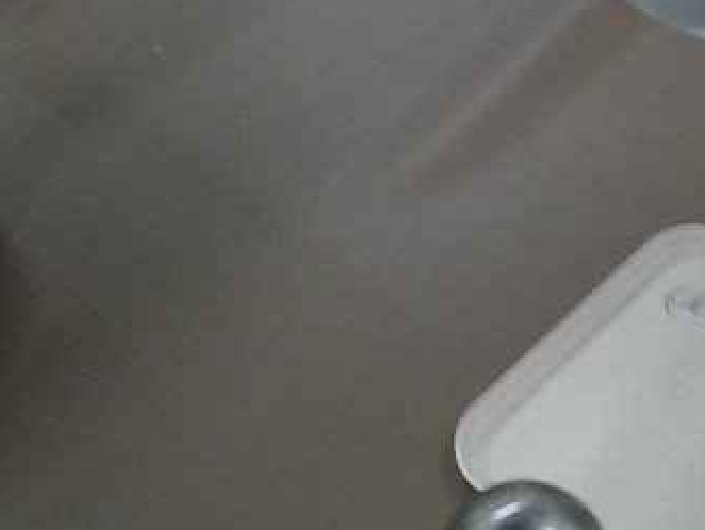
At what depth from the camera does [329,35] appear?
85.0 cm

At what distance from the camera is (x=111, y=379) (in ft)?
2.162

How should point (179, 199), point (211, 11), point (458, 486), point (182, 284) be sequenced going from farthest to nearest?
1. point (211, 11)
2. point (179, 199)
3. point (182, 284)
4. point (458, 486)

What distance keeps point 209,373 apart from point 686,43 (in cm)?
42.1

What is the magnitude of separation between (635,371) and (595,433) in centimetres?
4.6

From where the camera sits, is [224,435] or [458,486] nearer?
[458,486]

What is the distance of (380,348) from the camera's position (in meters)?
0.615

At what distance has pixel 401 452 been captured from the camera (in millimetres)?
561

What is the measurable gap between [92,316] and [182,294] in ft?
0.213

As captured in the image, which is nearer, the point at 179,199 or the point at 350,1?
the point at 179,199

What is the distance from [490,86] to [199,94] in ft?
0.825

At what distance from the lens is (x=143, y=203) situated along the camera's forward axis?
76.9 cm

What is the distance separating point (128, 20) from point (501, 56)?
0.380 meters

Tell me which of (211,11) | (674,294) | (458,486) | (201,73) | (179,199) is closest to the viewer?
(458,486)

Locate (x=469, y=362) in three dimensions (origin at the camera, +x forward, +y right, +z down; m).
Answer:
(0.588, 0.070, 0.059)

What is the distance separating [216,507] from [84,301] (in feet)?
0.700

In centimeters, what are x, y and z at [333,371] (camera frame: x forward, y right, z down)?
(61.2, -1.2, 6.6)

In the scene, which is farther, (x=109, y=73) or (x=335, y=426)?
(x=109, y=73)

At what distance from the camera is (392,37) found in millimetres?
823

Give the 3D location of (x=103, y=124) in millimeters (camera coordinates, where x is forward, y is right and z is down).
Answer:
(850, -208, -118)

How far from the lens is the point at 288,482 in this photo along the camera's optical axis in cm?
56.9

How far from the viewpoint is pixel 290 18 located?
882 mm

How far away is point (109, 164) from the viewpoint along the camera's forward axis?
812mm
